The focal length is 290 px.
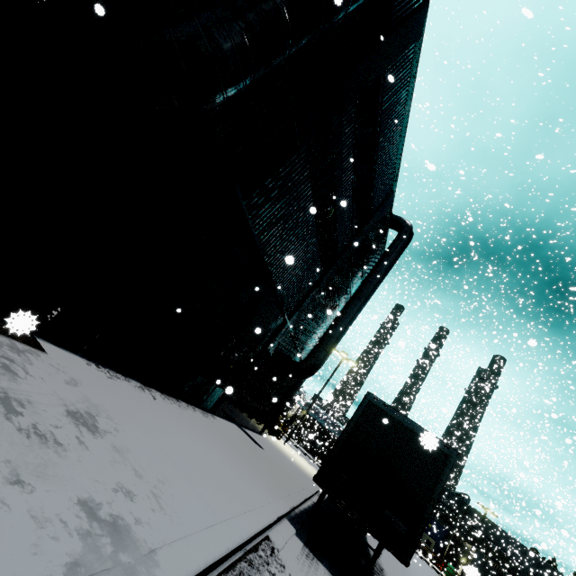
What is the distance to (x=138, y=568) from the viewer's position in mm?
2295

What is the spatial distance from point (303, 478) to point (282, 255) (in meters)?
12.5

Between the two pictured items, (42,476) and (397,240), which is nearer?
(42,476)

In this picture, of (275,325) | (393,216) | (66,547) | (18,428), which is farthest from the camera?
(393,216)

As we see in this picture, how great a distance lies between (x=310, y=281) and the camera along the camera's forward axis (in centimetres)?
1356

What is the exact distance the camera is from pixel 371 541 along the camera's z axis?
52.6 ft

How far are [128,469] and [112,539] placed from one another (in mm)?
1175

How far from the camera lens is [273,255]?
1002 cm

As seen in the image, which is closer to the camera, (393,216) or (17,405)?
(17,405)

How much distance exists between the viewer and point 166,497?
3.58m

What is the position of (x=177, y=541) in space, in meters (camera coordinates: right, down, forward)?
(-1.13, 2.60, 2.96)

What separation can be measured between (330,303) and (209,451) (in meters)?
12.1

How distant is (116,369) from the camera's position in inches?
270

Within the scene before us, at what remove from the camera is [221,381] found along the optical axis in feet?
37.1

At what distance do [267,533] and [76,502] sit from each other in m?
4.59

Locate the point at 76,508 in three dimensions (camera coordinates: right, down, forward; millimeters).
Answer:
(-1768, 1851, 2412)

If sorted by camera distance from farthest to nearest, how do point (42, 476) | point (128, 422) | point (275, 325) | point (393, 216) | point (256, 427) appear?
point (393, 216) > point (256, 427) > point (275, 325) > point (128, 422) > point (42, 476)

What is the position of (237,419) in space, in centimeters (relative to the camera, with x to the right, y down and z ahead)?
(-255, 661, 1443)

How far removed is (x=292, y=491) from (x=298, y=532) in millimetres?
2496

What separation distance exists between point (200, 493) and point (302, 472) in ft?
52.0

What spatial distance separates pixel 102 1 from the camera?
385cm

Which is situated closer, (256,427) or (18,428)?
(18,428)

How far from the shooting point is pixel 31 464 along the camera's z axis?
2443 millimetres
